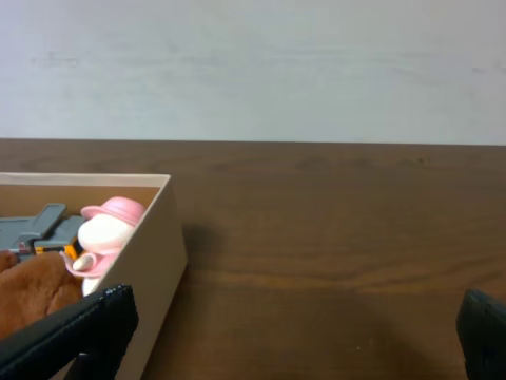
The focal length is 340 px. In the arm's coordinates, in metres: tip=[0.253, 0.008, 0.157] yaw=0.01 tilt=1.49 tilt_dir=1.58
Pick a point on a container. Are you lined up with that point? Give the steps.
Container: at (158, 264)
Going straight down, the gripper lands: below the image
Offset right in the image ≈ -0.114 m
Offset up in the image ≈ 0.145 m
Image right, in the arm's axes = (cos(yaw), sin(yaw)) = (cos(0.01), sin(0.01)) = (1.000, 0.010)
Image up, in the arm's axes = (-sin(yaw), cos(yaw)) = (-0.010, 1.000)
Move = offset right * image right + offset up * image up = -0.114 * (1.000, 0.010) + 0.145 * (-0.010, 1.000) = (-0.115, 0.144) m
New position = tip + move = (0.253, 0.008) + (-0.115, 0.144) = (0.138, 0.152) m
Length of the move = sqrt((-0.115)^2 + 0.144^2) = 0.184 m
Lined up (within 0.02 m)? 0.184 >= 0.02, so no
